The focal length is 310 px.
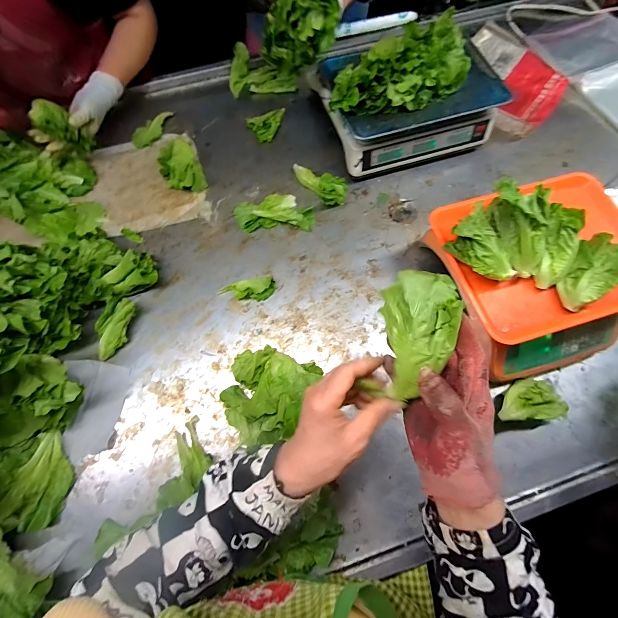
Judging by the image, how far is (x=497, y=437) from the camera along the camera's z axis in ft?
1.65

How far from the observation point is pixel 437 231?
1.600 ft

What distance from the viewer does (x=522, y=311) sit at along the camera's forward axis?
1.471 feet

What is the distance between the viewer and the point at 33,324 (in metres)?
0.49

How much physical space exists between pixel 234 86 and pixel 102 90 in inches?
11.42

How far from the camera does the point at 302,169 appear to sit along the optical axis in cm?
65.7

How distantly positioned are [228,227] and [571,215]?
575mm

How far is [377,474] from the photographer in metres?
0.47

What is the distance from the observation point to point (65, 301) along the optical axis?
509mm

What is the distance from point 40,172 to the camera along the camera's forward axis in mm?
628

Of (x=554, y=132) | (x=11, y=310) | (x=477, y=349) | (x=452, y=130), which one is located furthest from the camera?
(x=554, y=132)

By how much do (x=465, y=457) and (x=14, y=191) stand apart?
86.9 centimetres

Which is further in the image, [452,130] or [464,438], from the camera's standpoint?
[452,130]

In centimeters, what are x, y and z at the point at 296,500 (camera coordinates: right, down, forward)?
(-1.1, 17.9, 28.9)

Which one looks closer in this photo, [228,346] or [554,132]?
[228,346]

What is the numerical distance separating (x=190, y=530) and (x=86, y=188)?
2.351 feet

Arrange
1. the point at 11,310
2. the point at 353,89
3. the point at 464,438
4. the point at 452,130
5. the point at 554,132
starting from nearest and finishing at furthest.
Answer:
1. the point at 464,438
2. the point at 11,310
3. the point at 353,89
4. the point at 452,130
5. the point at 554,132

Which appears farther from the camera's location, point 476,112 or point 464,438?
point 476,112

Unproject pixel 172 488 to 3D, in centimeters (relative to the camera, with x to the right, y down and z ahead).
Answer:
(-19.6, 25.8, 44.5)

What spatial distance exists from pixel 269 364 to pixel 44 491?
38.5 centimetres

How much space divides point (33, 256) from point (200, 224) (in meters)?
0.28

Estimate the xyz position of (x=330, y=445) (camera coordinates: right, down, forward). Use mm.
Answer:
(20, 124, 280)

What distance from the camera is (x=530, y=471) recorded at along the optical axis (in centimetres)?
47.2
